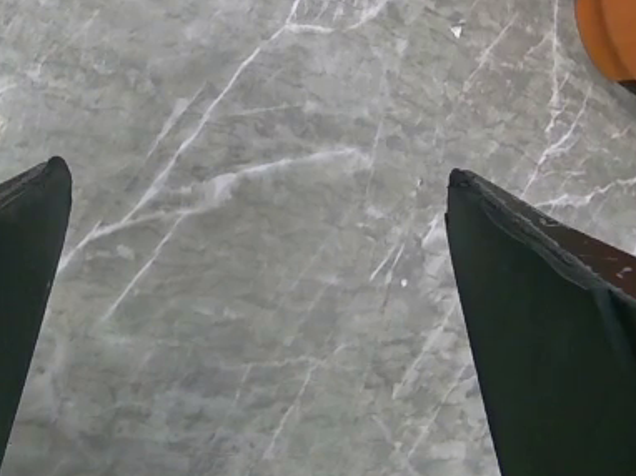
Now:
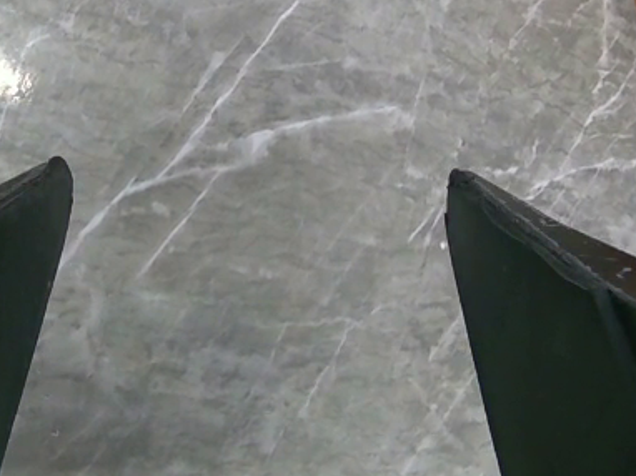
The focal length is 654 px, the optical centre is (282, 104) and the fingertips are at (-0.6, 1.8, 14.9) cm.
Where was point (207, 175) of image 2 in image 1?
[171, 219]
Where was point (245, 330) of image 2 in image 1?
[209, 371]
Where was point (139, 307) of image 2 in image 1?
[103, 350]
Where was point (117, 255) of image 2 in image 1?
[82, 299]
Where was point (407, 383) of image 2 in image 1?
[371, 421]
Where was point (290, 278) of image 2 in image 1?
[254, 319]
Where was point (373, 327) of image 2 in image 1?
[337, 365]
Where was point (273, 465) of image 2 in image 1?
out of view
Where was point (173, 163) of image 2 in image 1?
[138, 207]
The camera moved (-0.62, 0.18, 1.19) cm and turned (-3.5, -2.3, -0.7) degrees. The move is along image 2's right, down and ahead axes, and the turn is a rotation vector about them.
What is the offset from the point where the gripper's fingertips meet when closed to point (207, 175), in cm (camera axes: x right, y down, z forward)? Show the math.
Same point in image 1: (171, 219)
Lens distortion: small
Corrected for the turn = (171, 219) rotated by (3.5, 2.3, 0.7) degrees = (198, 176)
Parallax in x = 198 - 207 = -9 px, too small to triangulate
Estimated depth ~ 29.9 cm
Right of the camera = (x - centre x) * depth / focal length = (207 - 282) * 29.9 / 654 = -3.4 cm
Down from the camera = (y - centre y) * depth / focal length = (175 - 104) * 29.9 / 654 = 3.2 cm
From the fingertips = (right, down, depth) - fingertips = (-3.4, 3.2, 29.9) - (-0.6, 1.8, 14.9) = (-2.8, 1.4, 15.0) cm
If I closed now, would that point be between the fingertips? no
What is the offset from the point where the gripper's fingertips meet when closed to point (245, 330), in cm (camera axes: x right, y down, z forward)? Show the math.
Same point in image 1: (209, 371)
Lens distortion: small, but the point shifts too little to triangulate reliably
Estimated depth ~ 30.0 cm
Right of the camera = (x - centre x) * depth / focal length = (245 - 282) * 30.0 / 654 = -1.7 cm
Down from the camera = (y - centre y) * depth / focal length = (330 - 104) * 30.0 / 654 = 10.4 cm
From the fingertips = (right, down, depth) - fingertips = (-1.7, 10.4, 30.0) - (-0.6, 1.8, 14.9) = (-1.1, 8.6, 15.1) cm
If I closed now, would that point be between the fingertips? no
